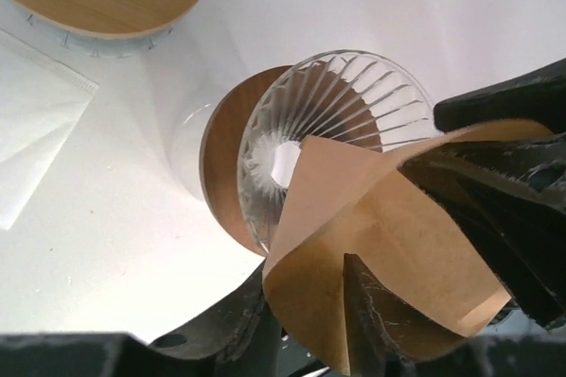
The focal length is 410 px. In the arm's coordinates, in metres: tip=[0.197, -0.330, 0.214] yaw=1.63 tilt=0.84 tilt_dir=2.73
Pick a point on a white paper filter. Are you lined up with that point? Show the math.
White paper filter: at (1, 100)
Going straight down, the gripper lands at: (200, 199)
Error right in the picture: about -0.125 m
Error up in the picture: about 0.074 m
Picture right, in the arm's axes = (cos(yaw), sin(yaw)) = (cos(1.63), sin(1.63)) = (-0.059, 0.998)
Picture up, in the arm's axes = (-sin(yaw), cos(yaw)) = (-0.998, -0.059)
Move = error right * picture right + error up * picture up = -0.125 * (-0.059, 0.998) + 0.074 * (-0.998, -0.059) = (-0.066, -0.129) m
Target = tip + move = (0.197, -0.330) + (-0.066, -0.129) = (0.131, -0.459) m
Distance to move = sqrt((-0.066)^2 + (-0.129)^2) = 0.145 m
Lined up (within 0.02 m)? 0.145 >= 0.02, so no
